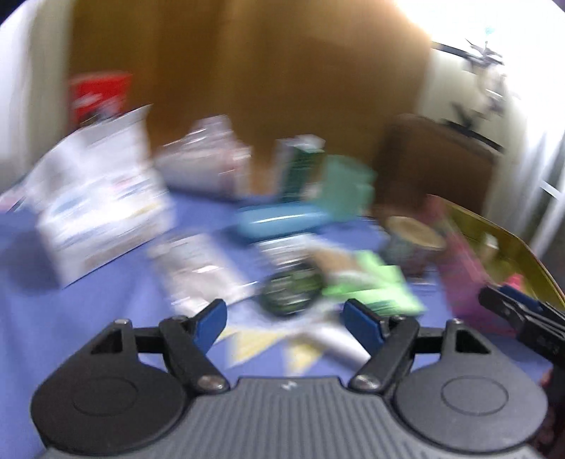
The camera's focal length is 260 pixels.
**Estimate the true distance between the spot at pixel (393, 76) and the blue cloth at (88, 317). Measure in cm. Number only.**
59.5

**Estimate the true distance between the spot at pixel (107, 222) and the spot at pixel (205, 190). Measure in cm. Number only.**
20.1

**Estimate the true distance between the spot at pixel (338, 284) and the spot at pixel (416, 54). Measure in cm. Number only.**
48.6

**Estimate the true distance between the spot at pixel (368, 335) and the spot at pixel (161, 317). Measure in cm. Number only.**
17.1

